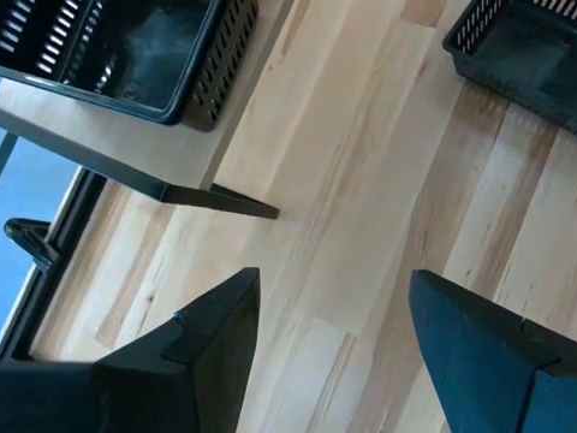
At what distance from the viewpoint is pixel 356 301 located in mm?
348

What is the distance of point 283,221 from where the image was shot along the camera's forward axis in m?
0.380

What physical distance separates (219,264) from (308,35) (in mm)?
253

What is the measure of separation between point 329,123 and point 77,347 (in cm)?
35.3

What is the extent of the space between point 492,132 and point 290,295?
0.235 m

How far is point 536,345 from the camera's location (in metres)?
0.062

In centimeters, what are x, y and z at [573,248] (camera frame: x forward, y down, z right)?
(30.6, 2.6, 23.5)

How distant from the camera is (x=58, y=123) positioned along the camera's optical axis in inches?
10.63

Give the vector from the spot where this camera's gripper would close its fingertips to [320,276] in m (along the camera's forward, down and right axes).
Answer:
(0.253, 0.035, 0.015)

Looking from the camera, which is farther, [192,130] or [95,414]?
[192,130]

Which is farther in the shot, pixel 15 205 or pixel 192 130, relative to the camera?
pixel 15 205

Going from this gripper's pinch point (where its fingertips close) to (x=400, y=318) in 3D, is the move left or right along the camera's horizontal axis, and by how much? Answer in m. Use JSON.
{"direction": "right", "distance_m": 0.083}

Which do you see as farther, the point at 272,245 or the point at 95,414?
the point at 272,245

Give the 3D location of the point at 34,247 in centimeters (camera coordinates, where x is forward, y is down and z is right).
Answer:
(41.7, 3.2, -26.5)

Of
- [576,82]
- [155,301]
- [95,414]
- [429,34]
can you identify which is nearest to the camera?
[95,414]

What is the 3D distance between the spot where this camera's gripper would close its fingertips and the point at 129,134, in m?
0.202

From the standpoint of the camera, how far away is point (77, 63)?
0.275m

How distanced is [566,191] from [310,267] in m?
0.230

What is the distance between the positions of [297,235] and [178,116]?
0.204 meters

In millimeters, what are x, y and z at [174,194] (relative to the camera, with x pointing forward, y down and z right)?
(218, -12, -62)

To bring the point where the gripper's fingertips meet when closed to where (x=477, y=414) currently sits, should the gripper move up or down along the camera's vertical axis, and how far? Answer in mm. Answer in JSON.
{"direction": "down", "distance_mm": 18}

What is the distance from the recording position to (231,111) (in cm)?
24.6

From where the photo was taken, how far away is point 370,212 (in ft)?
1.174

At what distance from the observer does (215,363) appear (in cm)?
6.7

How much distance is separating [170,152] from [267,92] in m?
0.191

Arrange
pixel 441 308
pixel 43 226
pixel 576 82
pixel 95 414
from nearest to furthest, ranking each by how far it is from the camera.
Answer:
pixel 95 414, pixel 441 308, pixel 576 82, pixel 43 226

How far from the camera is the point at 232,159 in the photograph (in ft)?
1.334
